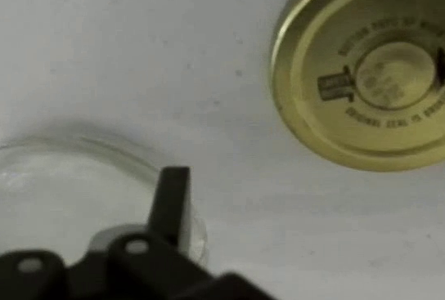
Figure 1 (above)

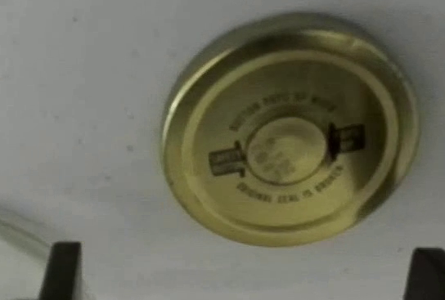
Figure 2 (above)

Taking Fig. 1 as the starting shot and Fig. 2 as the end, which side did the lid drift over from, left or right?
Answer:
Right
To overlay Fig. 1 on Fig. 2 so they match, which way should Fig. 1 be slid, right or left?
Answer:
Left
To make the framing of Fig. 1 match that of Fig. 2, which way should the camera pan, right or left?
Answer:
Right
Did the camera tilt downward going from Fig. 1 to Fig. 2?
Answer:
No
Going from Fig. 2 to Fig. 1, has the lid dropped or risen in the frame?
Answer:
Risen
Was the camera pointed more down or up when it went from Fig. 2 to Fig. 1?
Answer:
Down
